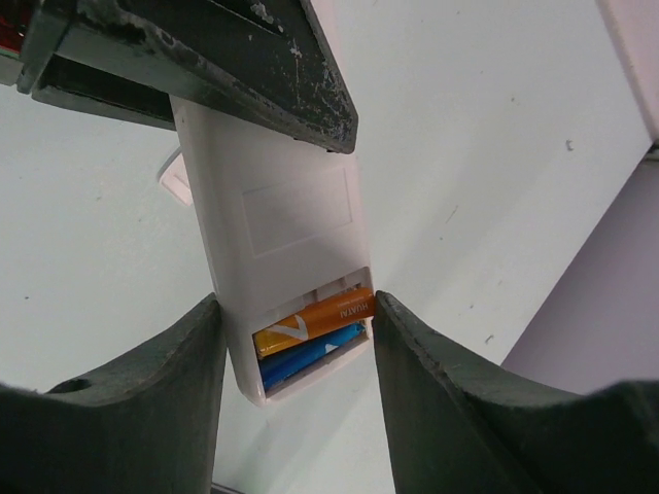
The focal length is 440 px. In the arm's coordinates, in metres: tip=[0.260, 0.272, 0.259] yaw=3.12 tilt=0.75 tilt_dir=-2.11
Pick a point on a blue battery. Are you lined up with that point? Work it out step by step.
Blue battery: pixel (280, 365)
Going straight down, the gripper lands at: (299, 299)
Gap right in the image ≈ -0.013 m
Gap up in the image ≈ -0.015 m
Image right, in the arm's axes = (cos(yaw), sin(yaw)) = (cos(3.12), sin(3.12)) = (-1.000, 0.022)
Image up, in the arm's axes = (-sin(yaw), cos(yaw)) = (-0.022, -1.000)
Move = gap right × image right + gap up × image up = -0.013 × (-1.000, 0.022) + (-0.015) × (-0.022, -1.000) = (0.013, 0.015) m
Goal = tip + move = (0.260, 0.272) + (0.013, 0.015) = (0.273, 0.287) m
Distance to move = √(0.013² + 0.015²) = 0.01985 m
Lined up (within 0.02 m)? 0.01985 < 0.02, so yes
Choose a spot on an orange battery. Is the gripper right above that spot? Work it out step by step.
Orange battery: pixel (328, 314)
Going straight down, the gripper lands at: (299, 299)
Gap right in the image ≈ 0.003 m
Gap up in the image ≈ -0.001 m
Image right, in the arm's axes = (cos(yaw), sin(yaw)) = (cos(3.12), sin(3.12)) = (-1.000, 0.022)
Image up, in the arm's axes = (-sin(yaw), cos(yaw)) = (-0.022, -1.000)
Move = gap right × image right + gap up × image up = 0.003 × (-1.000, 0.022) + (-0.001) × (-0.022, -1.000) = (-0.003, 0.001) m
Goal = tip + move = (0.260, 0.272) + (-0.003, 0.001) = (0.257, 0.273) m
Distance to move = √((-0.003)² + 0.001²) = 0.003 m
Lined up (within 0.02 m)? 0.003 < 0.02, so yes
